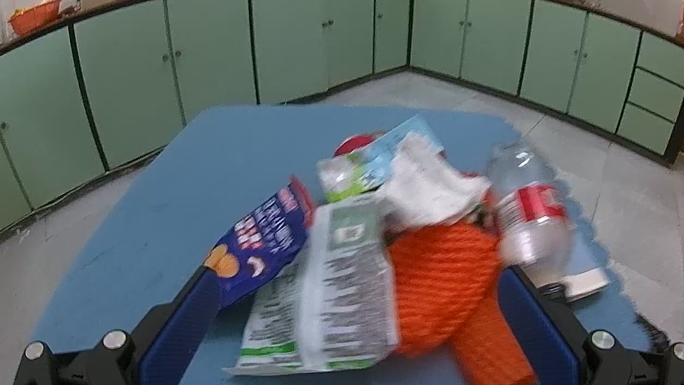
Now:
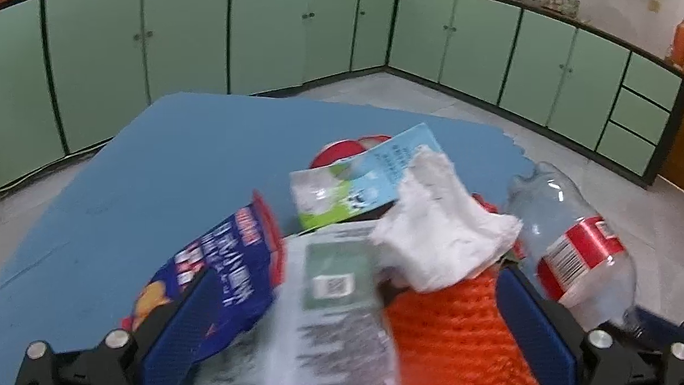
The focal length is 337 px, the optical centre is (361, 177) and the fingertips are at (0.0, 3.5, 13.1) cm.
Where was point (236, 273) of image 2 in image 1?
[281, 231]
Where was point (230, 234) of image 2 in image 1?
[275, 206]
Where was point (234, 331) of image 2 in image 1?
[279, 267]
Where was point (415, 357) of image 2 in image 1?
[407, 280]
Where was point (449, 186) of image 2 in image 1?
[433, 160]
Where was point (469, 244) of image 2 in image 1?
[447, 199]
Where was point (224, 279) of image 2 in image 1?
[271, 237]
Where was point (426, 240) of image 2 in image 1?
[413, 196]
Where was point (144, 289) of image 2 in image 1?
[211, 252]
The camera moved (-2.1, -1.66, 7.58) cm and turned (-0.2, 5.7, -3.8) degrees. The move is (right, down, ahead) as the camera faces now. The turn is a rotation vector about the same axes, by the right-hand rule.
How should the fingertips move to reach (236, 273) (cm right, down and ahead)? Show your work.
Same point in image 1: (281, 231)
Lens distortion: too large to triangulate
Depth by eye ≈ 16.9 cm
Right of the camera ≈ -6.8 cm
Down from the camera ≈ 5.3 cm
Offset = (right, down, depth) - fingertips = (-6.8, 5.3, 16.9) - (0.0, 3.5, 13.1) = (-6.8, 1.8, 3.8) cm
If I closed now, would that point be between the fingertips? no
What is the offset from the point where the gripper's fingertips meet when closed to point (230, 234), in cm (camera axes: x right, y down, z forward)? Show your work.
Same point in image 1: (275, 206)
Lens distortion: too large to triangulate
Depth by eye ≈ 18.8 cm
Right of the camera ≈ -7.8 cm
Down from the camera ≈ 3.4 cm
Offset = (right, down, depth) - fingertips = (-7.8, 3.4, 18.8) - (0.0, 3.5, 13.1) = (-7.8, -0.1, 5.7) cm
If I closed now, would that point be between the fingertips? no
